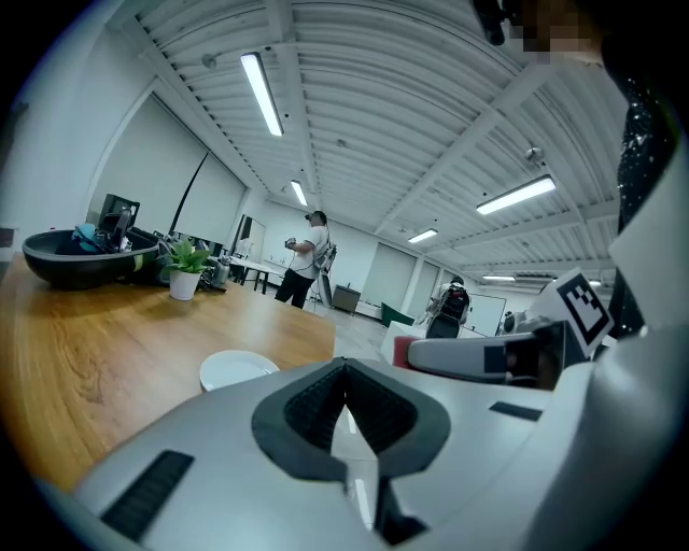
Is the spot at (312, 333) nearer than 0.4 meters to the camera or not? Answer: no
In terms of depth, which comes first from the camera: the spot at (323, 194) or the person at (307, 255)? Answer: The person at (307, 255) sits closer.
